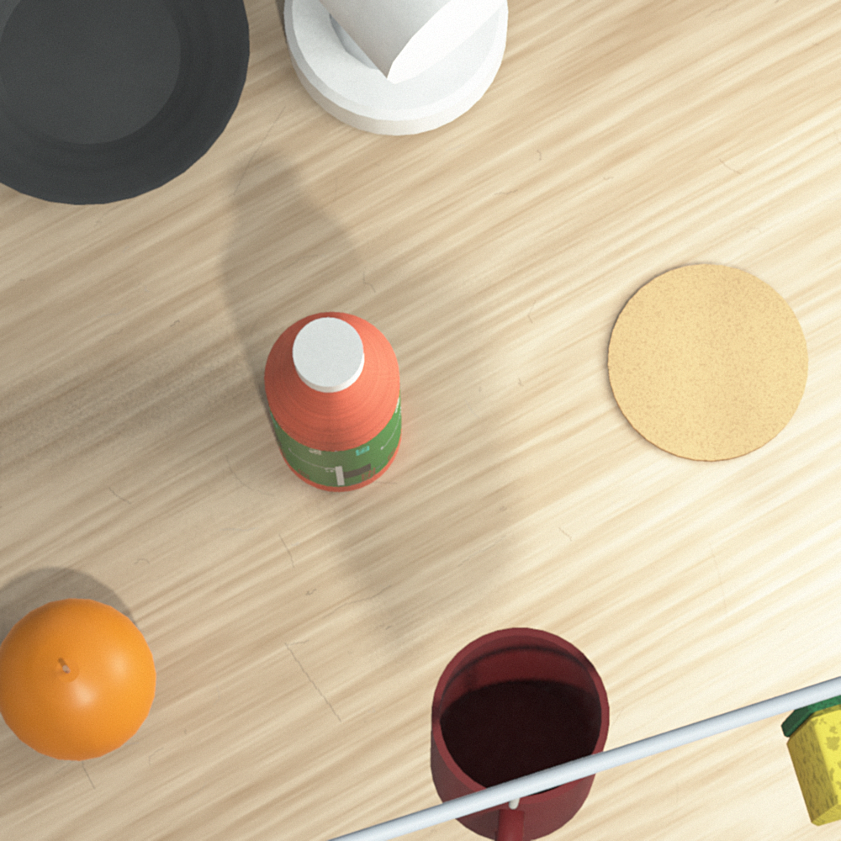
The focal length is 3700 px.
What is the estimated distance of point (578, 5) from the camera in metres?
1.79

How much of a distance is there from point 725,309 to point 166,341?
0.27 m

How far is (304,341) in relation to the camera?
157.4cm

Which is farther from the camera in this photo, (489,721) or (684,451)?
(684,451)

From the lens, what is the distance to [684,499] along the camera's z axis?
1.75 metres

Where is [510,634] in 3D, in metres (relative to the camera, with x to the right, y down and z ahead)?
(0.033, 0.079, 1.359)

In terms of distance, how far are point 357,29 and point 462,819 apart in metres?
0.39

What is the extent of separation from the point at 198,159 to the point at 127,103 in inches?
1.99

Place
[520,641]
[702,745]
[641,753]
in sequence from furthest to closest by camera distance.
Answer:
[702,745] > [520,641] > [641,753]

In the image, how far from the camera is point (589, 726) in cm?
142.4

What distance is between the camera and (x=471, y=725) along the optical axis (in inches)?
57.31

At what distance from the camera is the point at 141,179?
175.9cm

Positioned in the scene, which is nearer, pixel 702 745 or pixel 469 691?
pixel 469 691

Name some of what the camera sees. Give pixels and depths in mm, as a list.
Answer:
- coaster [707, 362]: 1756 mm

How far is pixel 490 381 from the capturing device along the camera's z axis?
1758mm

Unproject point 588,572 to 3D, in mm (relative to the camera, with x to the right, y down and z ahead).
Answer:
(79, 71, 1742)

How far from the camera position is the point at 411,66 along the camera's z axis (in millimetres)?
1669

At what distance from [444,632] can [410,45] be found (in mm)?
284
